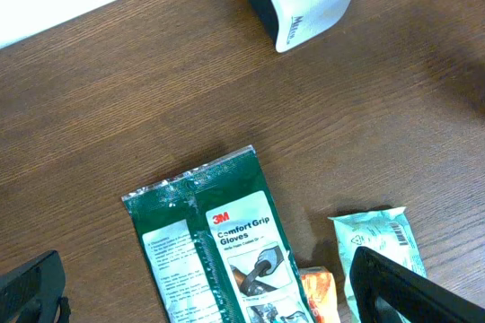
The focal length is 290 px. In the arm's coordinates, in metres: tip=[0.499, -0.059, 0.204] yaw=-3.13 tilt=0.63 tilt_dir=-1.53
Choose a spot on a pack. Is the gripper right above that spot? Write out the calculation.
Pack: at (219, 257)
Spot straight below the gripper: (211, 231)
Gap right in the picture ≈ 0.008 m
Gap up in the picture ≈ -0.024 m
Picture right, in the arm's axes = (cos(yaw), sin(yaw)) = (cos(-3.13), sin(-3.13)) = (-1.000, -0.012)
Picture up, in the arm's axes = (-sin(yaw), cos(yaw)) = (0.012, -1.000)
Move = gap right · picture right + gap up · picture up = 0.008 · (-1.000, -0.012) + (-0.024) · (0.012, -1.000) = (-0.008, 0.024) m
Target = tip + move = (0.499, -0.059) + (-0.008, 0.024) = (0.491, -0.035) m
Length of the move = √((-0.008)² + 0.024²) = 0.025 m
Lined up (within 0.02 m)? 0.025 ≥ 0.02, so no
